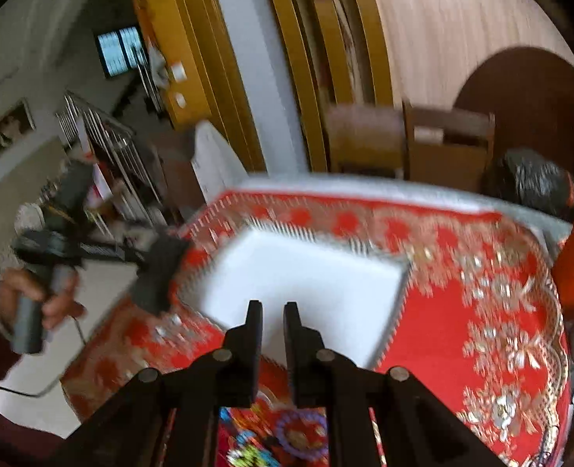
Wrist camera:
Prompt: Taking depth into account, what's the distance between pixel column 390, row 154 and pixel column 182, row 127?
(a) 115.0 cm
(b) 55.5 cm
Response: a

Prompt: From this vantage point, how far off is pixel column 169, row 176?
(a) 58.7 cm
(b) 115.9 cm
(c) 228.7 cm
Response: b

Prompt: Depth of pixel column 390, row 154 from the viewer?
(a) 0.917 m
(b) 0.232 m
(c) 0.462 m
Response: a

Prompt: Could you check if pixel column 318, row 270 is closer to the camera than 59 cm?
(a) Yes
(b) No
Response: a

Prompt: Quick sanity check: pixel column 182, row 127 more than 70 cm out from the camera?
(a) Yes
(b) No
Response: a

